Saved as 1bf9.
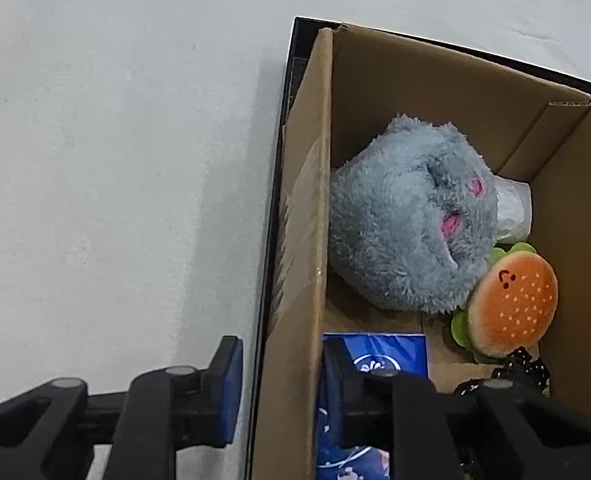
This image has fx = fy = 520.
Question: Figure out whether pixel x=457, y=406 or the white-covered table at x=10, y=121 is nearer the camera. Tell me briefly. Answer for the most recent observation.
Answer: That's pixel x=457, y=406.

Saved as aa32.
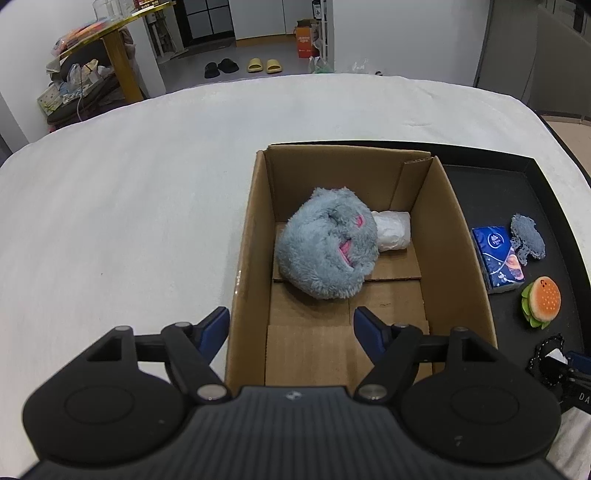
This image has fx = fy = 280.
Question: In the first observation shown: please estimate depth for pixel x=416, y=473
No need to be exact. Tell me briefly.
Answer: 67 mm from the camera.

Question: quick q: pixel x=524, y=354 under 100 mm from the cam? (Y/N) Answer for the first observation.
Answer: N

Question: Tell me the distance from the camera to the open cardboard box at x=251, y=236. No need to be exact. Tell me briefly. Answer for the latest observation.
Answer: Around 174 mm.

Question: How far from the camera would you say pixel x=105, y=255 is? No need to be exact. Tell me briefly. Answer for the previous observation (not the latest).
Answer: Somewhere near 261 mm.

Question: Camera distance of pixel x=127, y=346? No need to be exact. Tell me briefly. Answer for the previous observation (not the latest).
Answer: 238 mm, roughly.

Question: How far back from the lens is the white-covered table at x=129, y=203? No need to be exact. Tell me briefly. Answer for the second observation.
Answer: It's 354 mm away.

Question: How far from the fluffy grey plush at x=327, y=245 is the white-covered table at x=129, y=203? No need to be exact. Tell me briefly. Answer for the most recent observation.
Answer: The distance is about 315 mm.

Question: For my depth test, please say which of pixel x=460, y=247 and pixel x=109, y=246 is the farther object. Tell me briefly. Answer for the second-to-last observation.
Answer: Pixel x=109, y=246 is further away.

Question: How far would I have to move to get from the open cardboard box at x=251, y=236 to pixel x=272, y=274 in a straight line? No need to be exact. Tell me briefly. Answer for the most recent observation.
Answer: Around 84 mm, point to point.

